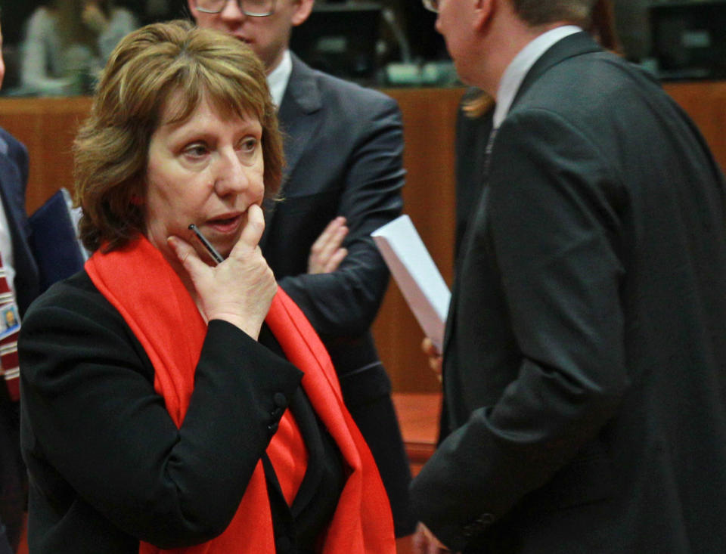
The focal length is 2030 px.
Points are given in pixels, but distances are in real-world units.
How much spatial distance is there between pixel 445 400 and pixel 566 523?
554 millimetres

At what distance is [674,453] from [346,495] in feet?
1.98

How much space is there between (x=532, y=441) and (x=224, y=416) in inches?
16.6

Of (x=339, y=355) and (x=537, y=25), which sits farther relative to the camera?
(x=339, y=355)

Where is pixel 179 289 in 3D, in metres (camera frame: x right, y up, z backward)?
(-0.28, -0.02, -3.09)

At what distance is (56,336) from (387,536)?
35.0 inches

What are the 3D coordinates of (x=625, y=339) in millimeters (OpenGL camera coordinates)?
(367, -88, -2828)

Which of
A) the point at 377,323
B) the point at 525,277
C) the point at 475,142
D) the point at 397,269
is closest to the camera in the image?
the point at 525,277

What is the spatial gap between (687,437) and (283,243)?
1.94 meters

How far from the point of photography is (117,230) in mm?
3178

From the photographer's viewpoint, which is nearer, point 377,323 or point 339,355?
point 339,355

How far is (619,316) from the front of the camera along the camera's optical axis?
2.72 meters

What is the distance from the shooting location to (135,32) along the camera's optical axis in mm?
3242

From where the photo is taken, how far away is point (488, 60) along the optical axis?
3.31 meters

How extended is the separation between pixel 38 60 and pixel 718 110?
355 cm

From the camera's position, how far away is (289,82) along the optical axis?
503 centimetres

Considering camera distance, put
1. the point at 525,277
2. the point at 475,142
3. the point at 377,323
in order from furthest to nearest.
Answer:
the point at 377,323 > the point at 475,142 > the point at 525,277

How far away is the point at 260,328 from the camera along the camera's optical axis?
3.25 meters

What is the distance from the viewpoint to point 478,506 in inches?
114

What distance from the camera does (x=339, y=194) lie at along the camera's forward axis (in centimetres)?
484

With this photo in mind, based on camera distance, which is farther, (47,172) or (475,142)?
(47,172)

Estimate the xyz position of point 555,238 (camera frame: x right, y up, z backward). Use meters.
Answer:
(0.25, 0.05, -2.68)

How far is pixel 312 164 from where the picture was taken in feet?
15.8
